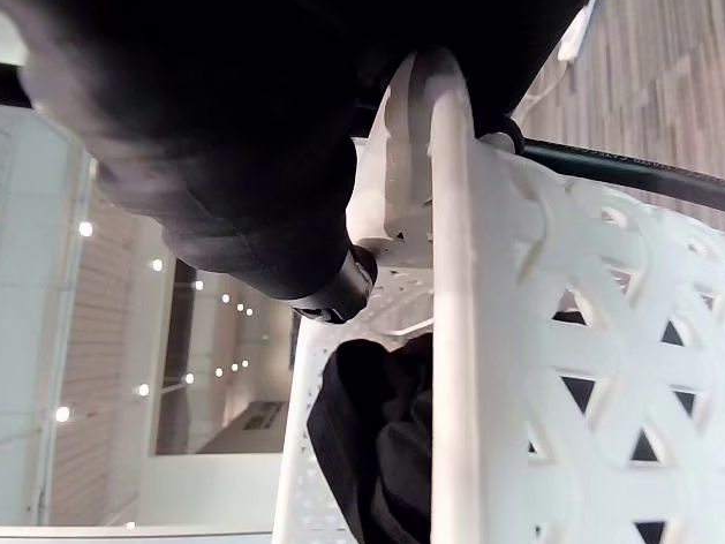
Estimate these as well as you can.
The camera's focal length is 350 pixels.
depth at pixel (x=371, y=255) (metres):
0.116
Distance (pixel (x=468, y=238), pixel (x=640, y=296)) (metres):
0.054
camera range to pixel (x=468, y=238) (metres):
0.068
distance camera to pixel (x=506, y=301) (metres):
0.069
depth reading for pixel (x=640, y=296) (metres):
0.088
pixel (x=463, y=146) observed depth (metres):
0.071
